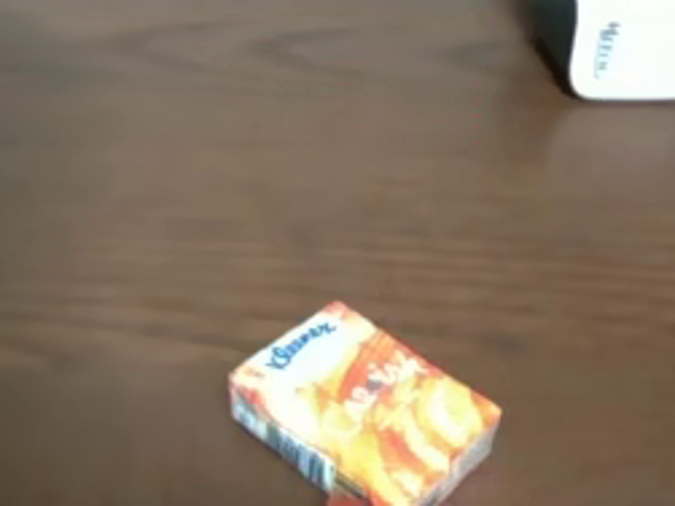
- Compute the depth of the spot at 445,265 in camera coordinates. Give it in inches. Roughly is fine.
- 15 inches
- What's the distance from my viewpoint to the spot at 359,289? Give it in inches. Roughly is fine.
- 14 inches
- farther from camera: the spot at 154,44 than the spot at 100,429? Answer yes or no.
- yes
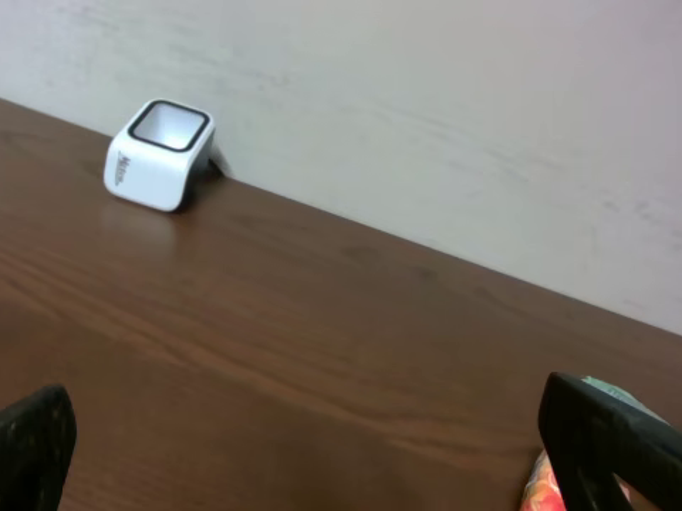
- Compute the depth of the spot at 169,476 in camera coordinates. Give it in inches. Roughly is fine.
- 10 inches
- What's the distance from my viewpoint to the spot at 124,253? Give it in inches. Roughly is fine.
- 16 inches
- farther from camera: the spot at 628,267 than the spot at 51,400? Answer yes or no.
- yes
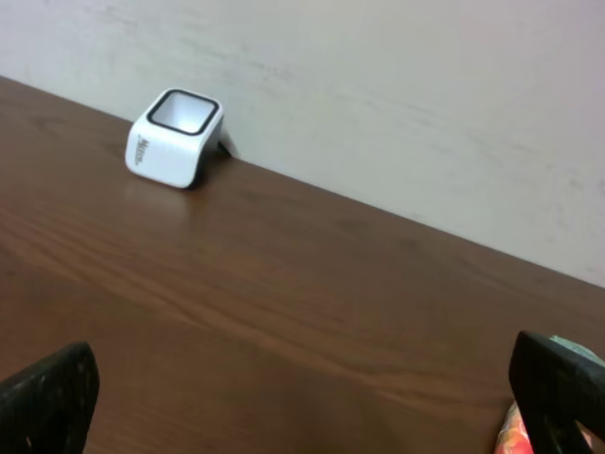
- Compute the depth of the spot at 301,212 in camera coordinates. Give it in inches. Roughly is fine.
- 21 inches
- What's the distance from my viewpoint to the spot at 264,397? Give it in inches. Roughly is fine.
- 11 inches
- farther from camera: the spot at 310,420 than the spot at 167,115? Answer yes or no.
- no
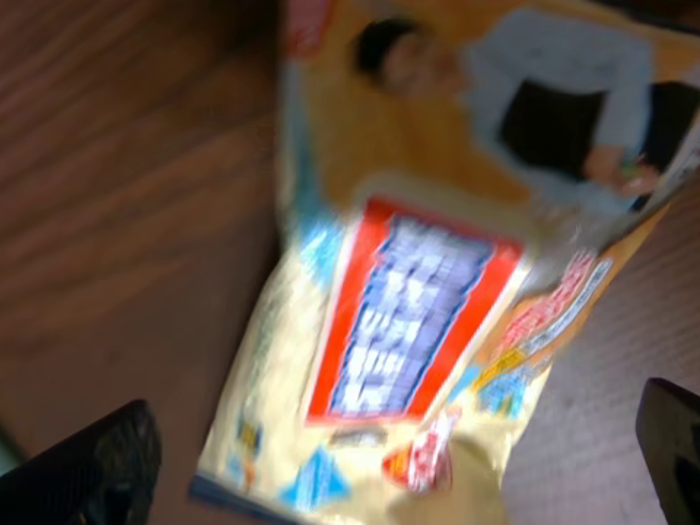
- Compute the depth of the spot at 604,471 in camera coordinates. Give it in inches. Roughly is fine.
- 8 inches
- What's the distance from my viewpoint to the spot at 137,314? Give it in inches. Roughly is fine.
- 8 inches
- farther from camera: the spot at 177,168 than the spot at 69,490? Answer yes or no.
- yes
